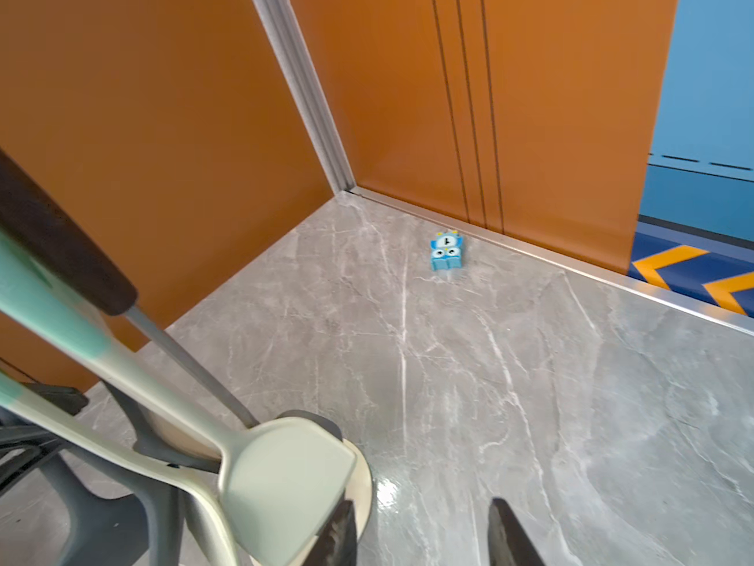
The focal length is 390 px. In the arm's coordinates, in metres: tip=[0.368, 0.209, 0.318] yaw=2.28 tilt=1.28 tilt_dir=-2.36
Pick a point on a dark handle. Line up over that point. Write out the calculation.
Dark handle: pixel (39, 225)
Spot straight below the gripper: below the image
Gap right in the image ≈ -0.149 m
Gap up in the image ≈ 0.096 m
Image right, in the arm's axes = (cos(yaw), sin(yaw)) = (cos(2.28), sin(2.28)) = (-0.651, 0.759)
Image up, in the arm's axes = (-sin(yaw), cos(yaw)) = (-0.759, -0.651)
Move = gap right · image right + gap up · image up = -0.149 · (-0.651, 0.759) + 0.096 · (-0.759, -0.651) = (0.024, -0.176) m
New position = tip + move = (0.368, 0.209) + (0.024, -0.176) = (0.392, 0.033) m
Distance to move = √(0.024² + (-0.176)²) = 0.178 m
Lined up before moving (within 0.02 m)? 0.178 ≥ 0.02, so no
